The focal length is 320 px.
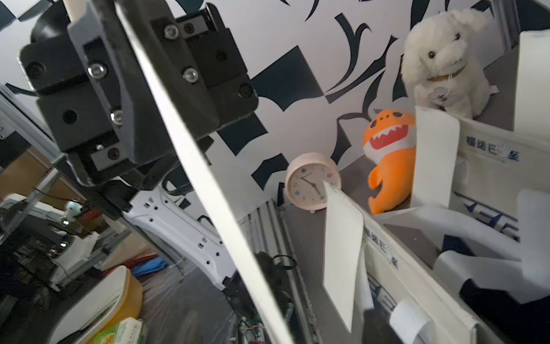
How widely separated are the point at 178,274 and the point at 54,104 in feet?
2.557

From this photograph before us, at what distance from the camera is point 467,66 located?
0.596 meters

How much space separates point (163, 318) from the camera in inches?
31.13

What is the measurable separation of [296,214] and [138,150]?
66.8 cm

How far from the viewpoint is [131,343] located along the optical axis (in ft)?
2.378

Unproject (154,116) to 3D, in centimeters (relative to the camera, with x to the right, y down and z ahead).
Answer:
(-4.5, -2.0, 12.0)

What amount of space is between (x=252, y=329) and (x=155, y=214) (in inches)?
9.94

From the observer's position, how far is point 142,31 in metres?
0.094

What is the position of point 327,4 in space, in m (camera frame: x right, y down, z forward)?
(0.117, -0.345, 0.667)

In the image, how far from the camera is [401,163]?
614 millimetres

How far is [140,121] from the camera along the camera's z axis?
0.119 metres

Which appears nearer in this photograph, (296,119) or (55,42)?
(55,42)

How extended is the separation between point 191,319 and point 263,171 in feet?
1.159

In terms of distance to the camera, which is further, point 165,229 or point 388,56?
point 388,56

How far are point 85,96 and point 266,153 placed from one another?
2.147 ft

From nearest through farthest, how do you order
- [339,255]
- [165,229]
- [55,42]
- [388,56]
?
1. [55,42]
2. [339,255]
3. [165,229]
4. [388,56]

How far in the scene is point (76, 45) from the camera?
0.457ft

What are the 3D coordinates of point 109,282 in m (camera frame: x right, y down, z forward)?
(-0.427, 0.262, 0.877)

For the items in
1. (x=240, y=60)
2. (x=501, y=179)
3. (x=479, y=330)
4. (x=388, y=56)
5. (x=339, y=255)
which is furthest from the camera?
(x=388, y=56)

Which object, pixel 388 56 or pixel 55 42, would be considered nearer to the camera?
pixel 55 42

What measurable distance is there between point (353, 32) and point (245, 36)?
0.251m

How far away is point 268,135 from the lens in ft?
2.606

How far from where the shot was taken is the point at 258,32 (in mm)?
672
